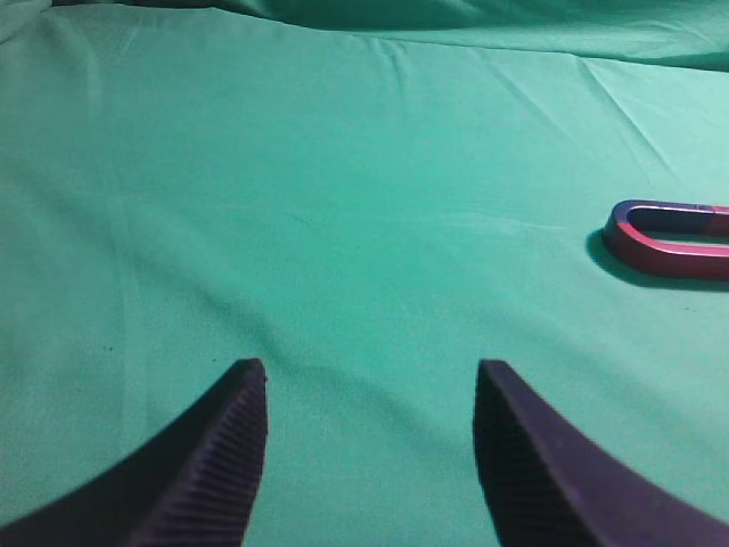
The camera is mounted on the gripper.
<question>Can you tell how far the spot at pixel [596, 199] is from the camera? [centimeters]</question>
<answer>37.1 cm.</answer>
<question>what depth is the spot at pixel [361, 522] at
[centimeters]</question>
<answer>19.7 cm.</answer>
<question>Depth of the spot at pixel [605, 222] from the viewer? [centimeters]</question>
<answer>35.1 cm.</answer>
